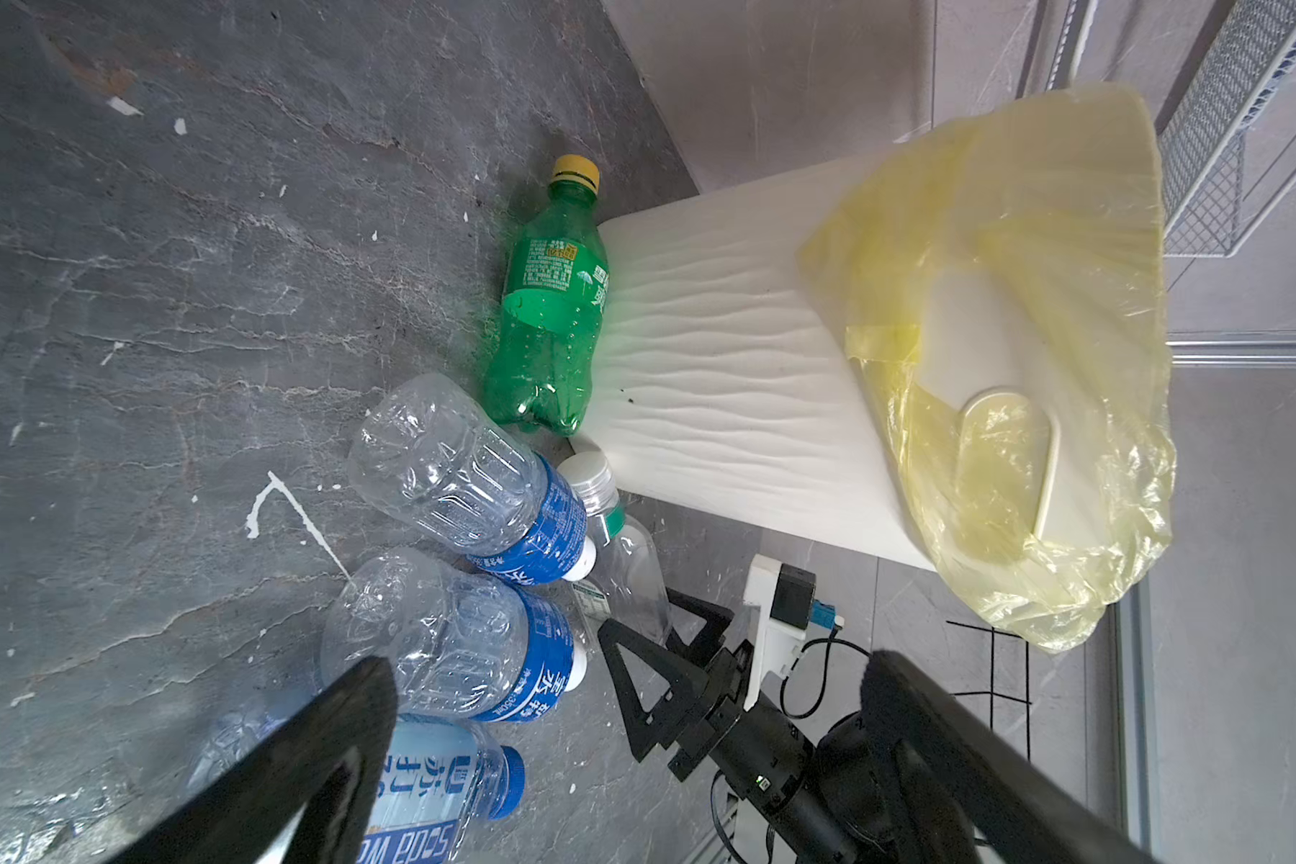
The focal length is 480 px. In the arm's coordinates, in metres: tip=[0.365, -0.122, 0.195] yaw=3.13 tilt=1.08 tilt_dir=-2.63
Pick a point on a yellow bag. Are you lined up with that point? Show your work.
Yellow bag: pixel (1026, 523)
Spot straight below the gripper: (228, 546)
Gap right in the picture ~ 0.174 m
Gap up in the picture ~ 0.006 m
Picture right, in the arm's axes = (cos(yaw), sin(yaw)) = (cos(3.13), sin(3.13)) = (-1.000, 0.012)
Picture up, in the arm's axes = (-sin(yaw), cos(yaw)) = (-0.012, -1.000)
Move = gap right * picture right + gap up * picture up = 0.174 * (-1.000, 0.012) + 0.006 * (-0.012, -1.000) = (-0.174, -0.004) m
Target = tip + move = (0.365, -0.122) + (-0.174, -0.004) = (0.191, -0.126) m
Distance to move = sqrt((-0.174)**2 + (-0.004)**2) = 0.174 m
Lined up (within 0.02 m)? 0.174 >= 0.02, so no
